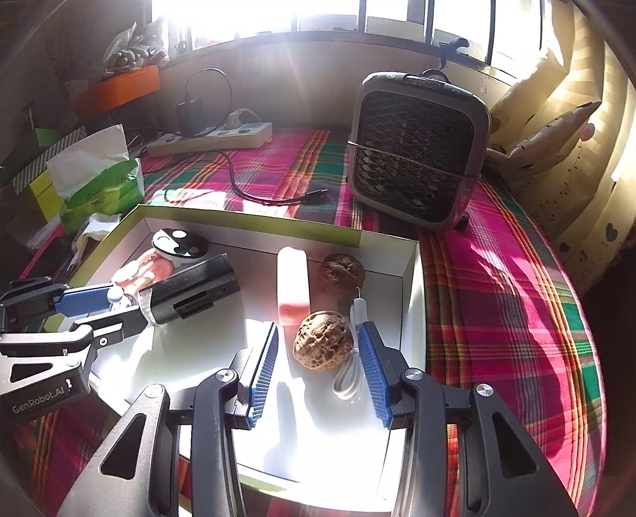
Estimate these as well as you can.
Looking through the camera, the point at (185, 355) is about 5 inches away.
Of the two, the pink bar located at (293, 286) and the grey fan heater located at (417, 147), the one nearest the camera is the pink bar.
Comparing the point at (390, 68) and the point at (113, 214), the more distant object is the point at (390, 68).
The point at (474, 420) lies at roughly 2 inches from the camera.
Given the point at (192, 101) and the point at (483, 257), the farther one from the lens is the point at (192, 101).
